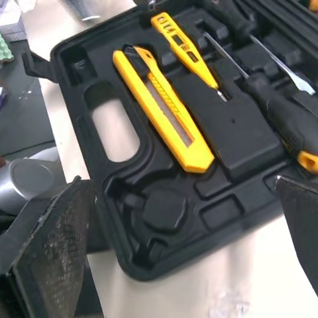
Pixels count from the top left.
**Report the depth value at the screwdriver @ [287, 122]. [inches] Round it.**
The screwdriver @ [287, 122] is at a depth of 6 in.

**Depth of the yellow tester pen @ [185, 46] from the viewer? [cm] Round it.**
The distance between the lens and the yellow tester pen @ [185, 46] is 22 cm.

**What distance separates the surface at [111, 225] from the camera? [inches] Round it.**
The z-distance from the camera to the surface at [111, 225] is 6 in.

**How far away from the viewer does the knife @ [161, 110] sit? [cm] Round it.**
The camera is separated from the knife @ [161, 110] by 19 cm.

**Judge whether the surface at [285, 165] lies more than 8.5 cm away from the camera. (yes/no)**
Yes

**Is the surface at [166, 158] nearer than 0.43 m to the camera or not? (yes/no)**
Yes

